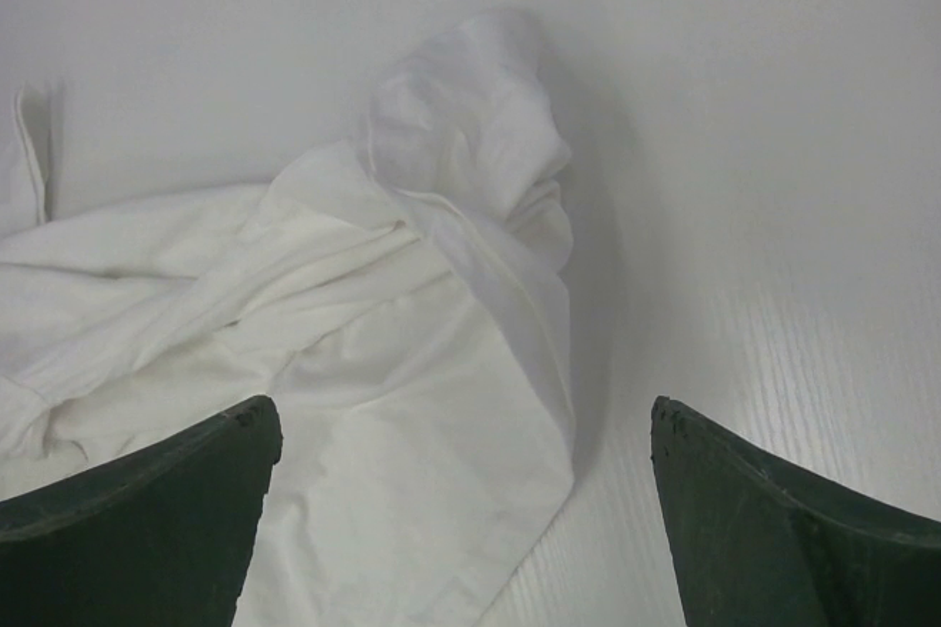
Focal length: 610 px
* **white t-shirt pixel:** (354,356)
